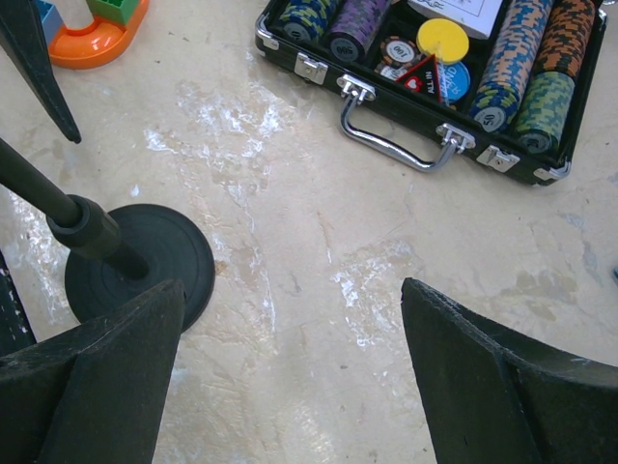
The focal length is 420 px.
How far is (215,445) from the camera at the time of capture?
29.5 cm

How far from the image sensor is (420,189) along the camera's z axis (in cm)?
38.0

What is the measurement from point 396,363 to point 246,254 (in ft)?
0.48

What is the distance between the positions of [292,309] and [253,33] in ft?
0.86

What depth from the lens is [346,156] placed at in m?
0.38

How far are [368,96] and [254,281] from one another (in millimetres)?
185

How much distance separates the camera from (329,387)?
0.32 m

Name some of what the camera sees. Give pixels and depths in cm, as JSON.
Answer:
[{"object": "empty stand", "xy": [138, 263], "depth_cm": 28.4}]

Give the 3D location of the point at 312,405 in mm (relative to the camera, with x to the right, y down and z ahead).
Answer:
(2, 131, 314)

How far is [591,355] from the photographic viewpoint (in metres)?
0.36

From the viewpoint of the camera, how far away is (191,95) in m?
0.37

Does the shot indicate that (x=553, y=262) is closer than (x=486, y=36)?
Yes

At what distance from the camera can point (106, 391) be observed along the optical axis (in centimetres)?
8.5

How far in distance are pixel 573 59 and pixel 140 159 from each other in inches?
15.64

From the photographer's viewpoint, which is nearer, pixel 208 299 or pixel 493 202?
pixel 208 299

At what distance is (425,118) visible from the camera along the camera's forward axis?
1.202ft

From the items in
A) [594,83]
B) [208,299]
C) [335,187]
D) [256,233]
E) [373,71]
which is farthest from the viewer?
[594,83]

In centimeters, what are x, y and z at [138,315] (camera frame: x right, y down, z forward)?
(-4.3, 2.1, 10.3)
